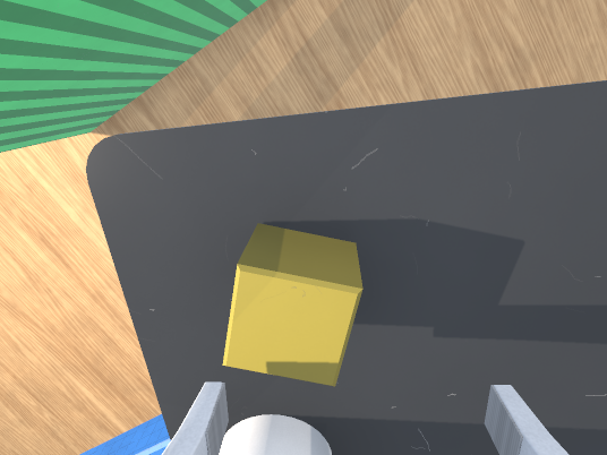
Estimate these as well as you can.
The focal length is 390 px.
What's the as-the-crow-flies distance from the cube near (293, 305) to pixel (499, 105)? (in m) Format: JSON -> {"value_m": 0.095}
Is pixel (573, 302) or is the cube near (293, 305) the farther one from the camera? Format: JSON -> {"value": "pixel (573, 302)"}
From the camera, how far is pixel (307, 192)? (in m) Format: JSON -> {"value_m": 0.147}
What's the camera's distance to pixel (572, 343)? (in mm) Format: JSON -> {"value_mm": 162}
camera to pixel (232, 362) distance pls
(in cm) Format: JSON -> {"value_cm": 12.9}
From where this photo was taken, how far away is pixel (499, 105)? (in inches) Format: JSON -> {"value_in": 5.2}
